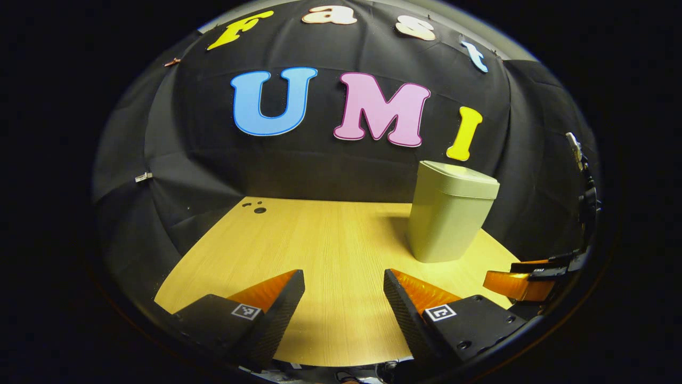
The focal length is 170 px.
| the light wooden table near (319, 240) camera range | 500 mm |
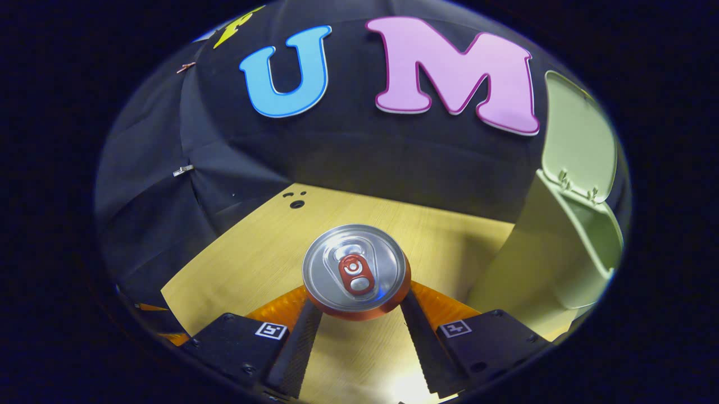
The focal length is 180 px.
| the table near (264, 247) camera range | 452 mm |
